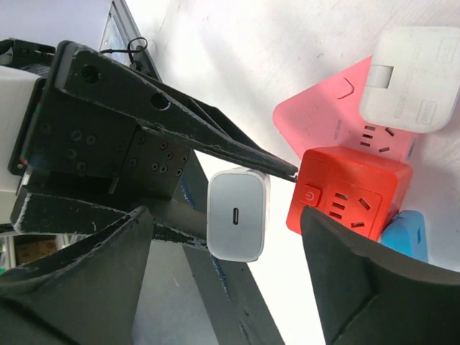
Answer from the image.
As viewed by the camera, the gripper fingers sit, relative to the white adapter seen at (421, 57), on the left.
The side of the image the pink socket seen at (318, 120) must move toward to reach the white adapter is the right.
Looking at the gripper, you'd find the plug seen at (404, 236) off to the right in this shot.
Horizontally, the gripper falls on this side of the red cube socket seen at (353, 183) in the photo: left
